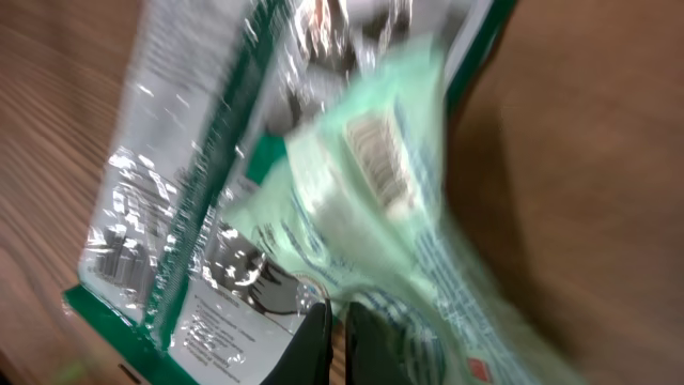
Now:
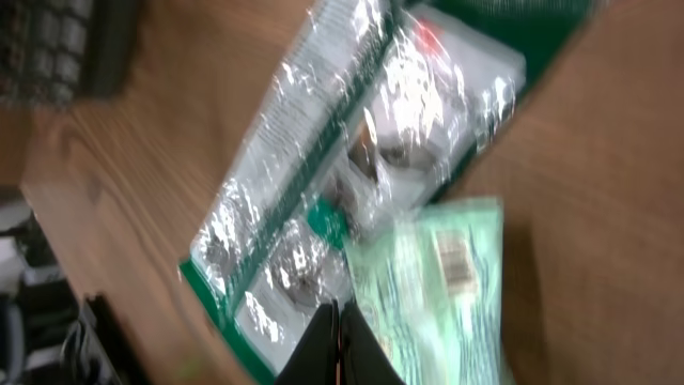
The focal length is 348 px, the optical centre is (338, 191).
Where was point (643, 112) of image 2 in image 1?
out of view
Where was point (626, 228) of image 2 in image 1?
[671, 104]
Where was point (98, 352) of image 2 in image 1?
out of view
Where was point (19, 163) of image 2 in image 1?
out of view
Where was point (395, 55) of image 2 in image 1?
out of view
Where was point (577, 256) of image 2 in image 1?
[592, 156]
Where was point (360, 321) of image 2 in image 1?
on the gripper
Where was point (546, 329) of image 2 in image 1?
[545, 269]
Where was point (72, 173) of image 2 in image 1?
out of view
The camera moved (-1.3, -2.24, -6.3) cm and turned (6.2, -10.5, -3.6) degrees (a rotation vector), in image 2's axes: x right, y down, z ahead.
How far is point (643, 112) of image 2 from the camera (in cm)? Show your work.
In image 1: out of view, so can't triangulate
Depth: about 13.3 cm
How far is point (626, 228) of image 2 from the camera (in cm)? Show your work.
In image 1: (671, 104)
Lens distortion: small
With the camera's turn undone = (671, 104) rotated by (-6.2, 10.5, 3.6) degrees = (817, 155)
Parallax in x = 817 - 626 = 191 px
Pixels from centre = 817 - 338 = 479 px
Depth = (focal length * move right - pixels from centre * move ahead) / parallax = (348 * (-1.3) - 479 * (-6.3)) / 191 = (-452.4 - (-3017.7)) / 191 = 2565.3 / 191 = 13.4 cm
